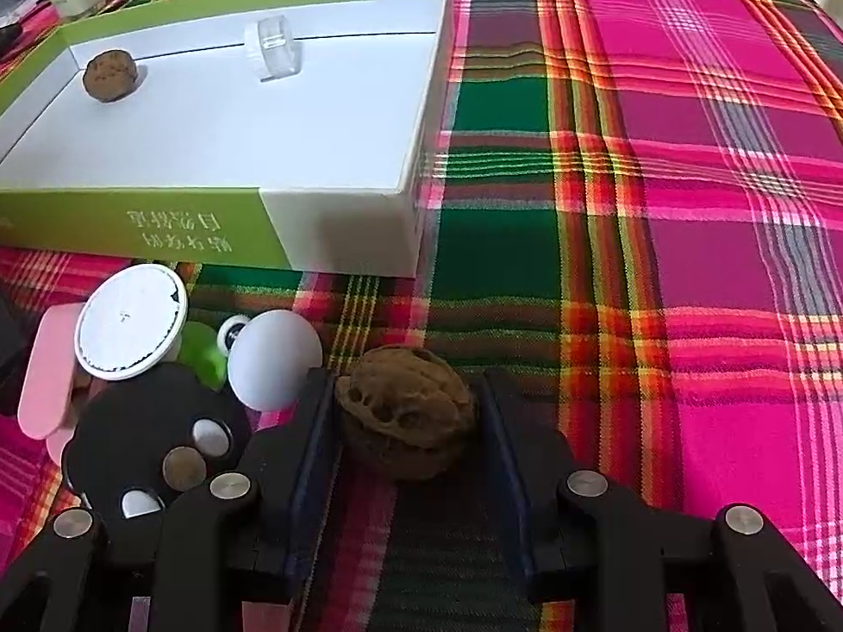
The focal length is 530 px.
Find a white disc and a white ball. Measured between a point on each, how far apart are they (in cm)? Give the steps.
White disc: pixel (129, 324), depth ≈ 11.5 cm
White ball: pixel (277, 347), depth ≈ 12.0 cm
Difference in the image plane ≈ 3.7 cm
Depth difference = 12.0 − 11.5 = 0.5 cm
Total distance = √(difference in the image plane² + depth difference²) = √(3.7² + 0.5²) = 3.7 cm
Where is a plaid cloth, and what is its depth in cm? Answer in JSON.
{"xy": [695, 222], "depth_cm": 15.3}
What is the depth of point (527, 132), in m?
0.188
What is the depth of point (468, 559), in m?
0.102
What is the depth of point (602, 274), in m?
0.145
